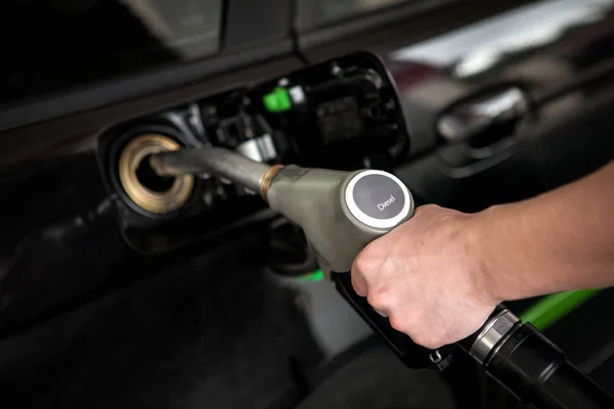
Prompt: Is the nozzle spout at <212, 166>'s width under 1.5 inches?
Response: yes

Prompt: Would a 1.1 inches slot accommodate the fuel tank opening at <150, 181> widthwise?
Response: no

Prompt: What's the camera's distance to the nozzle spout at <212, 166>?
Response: about 26.3 inches

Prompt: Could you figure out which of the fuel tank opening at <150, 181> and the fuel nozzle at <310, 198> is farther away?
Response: the fuel tank opening

